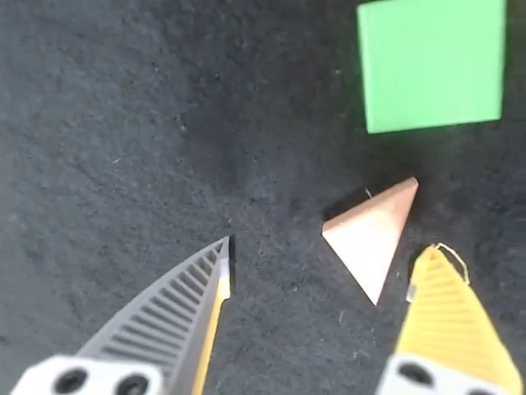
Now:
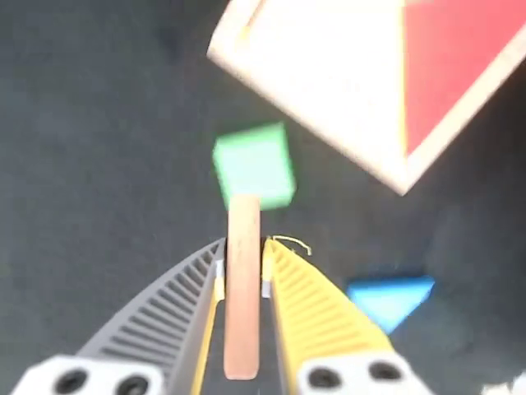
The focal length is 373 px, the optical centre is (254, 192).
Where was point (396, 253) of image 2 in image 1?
out of view
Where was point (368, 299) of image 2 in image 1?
out of view
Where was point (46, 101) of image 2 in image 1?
out of view
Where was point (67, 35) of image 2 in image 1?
out of view
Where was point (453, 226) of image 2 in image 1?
out of view
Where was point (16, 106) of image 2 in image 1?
out of view
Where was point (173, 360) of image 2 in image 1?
on the gripper
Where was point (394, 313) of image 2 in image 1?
out of view
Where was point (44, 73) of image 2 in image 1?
out of view
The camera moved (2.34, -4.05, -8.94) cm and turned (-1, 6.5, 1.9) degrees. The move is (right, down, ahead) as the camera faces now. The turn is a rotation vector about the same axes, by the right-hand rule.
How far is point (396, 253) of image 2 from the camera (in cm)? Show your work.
Same point in image 1: out of view, so can't triangulate
Depth by eye ≈ 21.1 cm
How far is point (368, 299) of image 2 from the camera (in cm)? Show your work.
Same point in image 1: out of view, so can't triangulate
Depth by eye ≈ 22.0 cm
